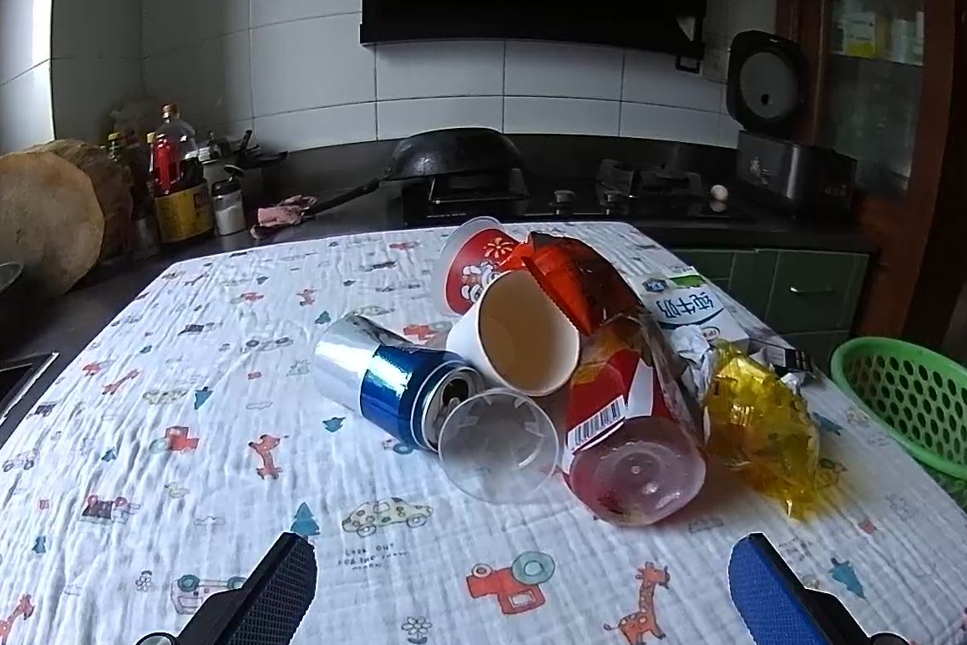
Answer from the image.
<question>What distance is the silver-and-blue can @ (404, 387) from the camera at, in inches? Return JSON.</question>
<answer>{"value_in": 12}</answer>
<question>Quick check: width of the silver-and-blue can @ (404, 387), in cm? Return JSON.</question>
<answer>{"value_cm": 5}</answer>
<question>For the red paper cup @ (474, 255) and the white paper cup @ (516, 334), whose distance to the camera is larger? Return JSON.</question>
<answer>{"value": "red paper cup"}</answer>
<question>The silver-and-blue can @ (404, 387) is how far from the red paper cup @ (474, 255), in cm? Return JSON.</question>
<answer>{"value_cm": 14}</answer>
